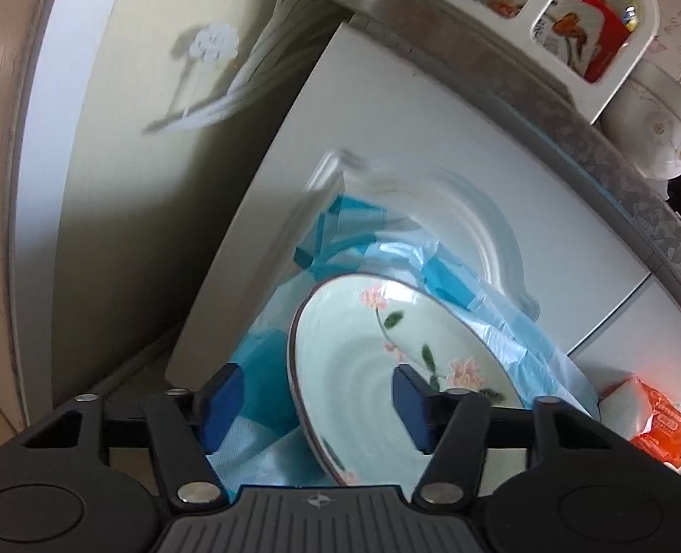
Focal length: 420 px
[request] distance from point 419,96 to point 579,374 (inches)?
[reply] 12.8
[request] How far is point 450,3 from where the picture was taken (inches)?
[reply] 11.5
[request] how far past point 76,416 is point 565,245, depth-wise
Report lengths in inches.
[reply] 11.6
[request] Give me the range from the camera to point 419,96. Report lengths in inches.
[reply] 13.2
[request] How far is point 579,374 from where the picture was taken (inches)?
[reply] 14.8
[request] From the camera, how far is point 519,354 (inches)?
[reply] 13.3
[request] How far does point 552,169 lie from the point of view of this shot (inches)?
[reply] 13.1
